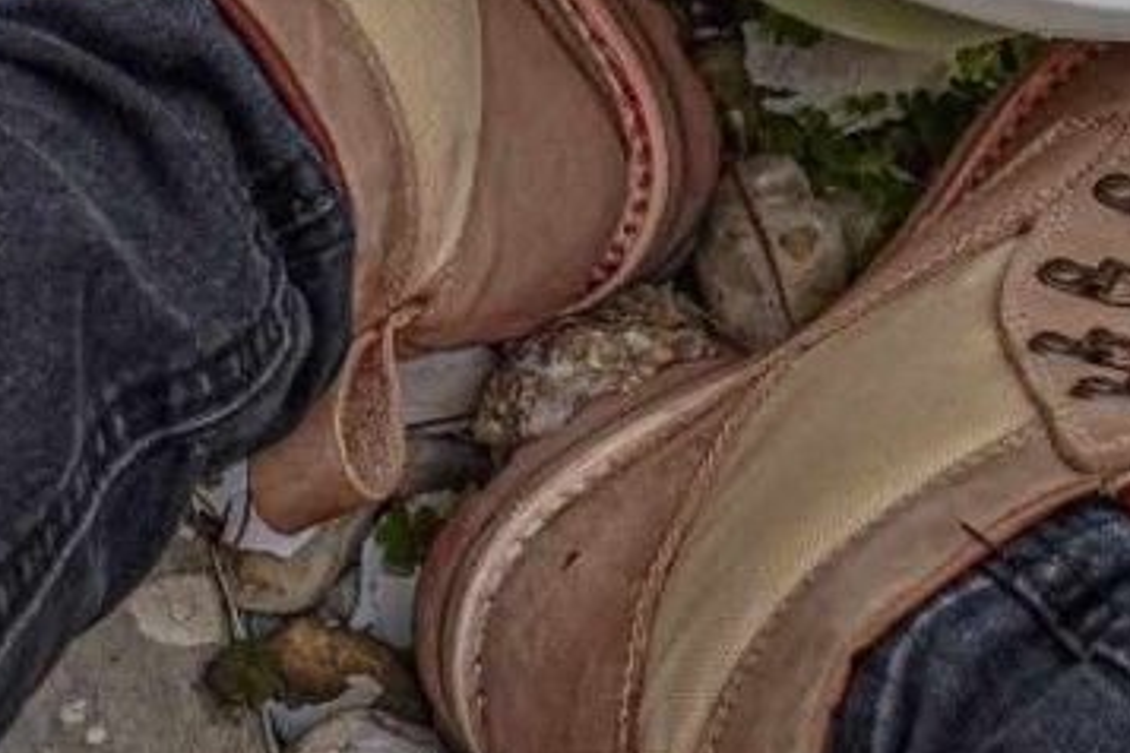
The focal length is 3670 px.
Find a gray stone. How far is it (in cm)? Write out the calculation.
Location: (590, 365)
Edge pixels: (476, 422), (694, 308)
Apparent size = √((694 − 476)² + (422 − 308)²) = 246 px
Actual size ≈ 6.5 cm
Depth = focal length × actual size ÷ apparent size = 3670 × 6.5 ÷ 246 = 97.0 cm
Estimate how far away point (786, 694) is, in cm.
80.0
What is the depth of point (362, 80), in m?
0.861
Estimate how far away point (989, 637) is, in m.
0.793
